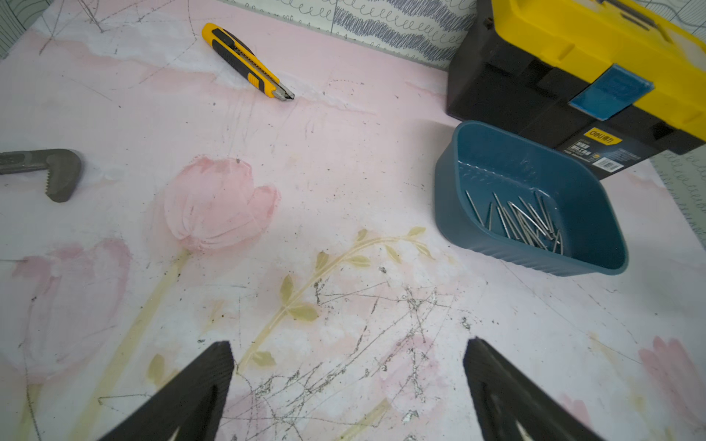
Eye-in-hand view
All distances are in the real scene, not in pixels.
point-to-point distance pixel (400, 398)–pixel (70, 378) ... 0.265 metres
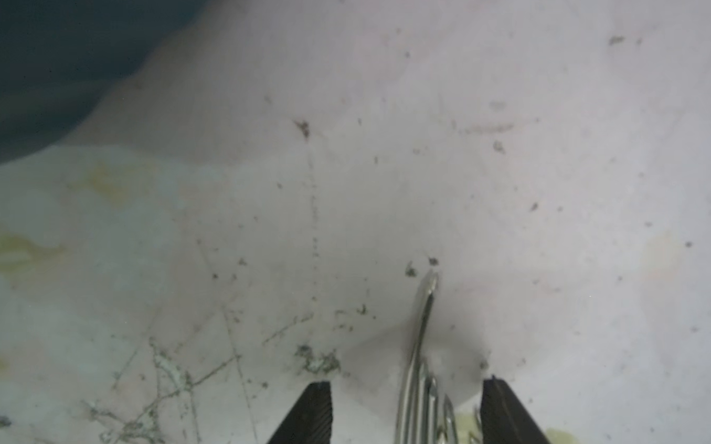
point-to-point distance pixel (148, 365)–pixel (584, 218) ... 0.130 metres
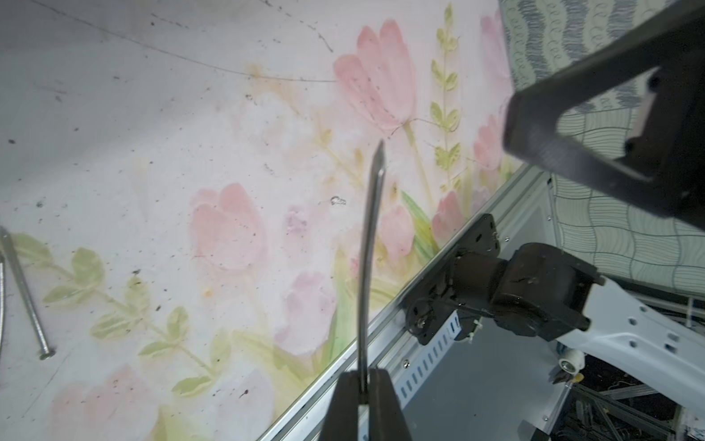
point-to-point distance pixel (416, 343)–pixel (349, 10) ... 0.357 metres
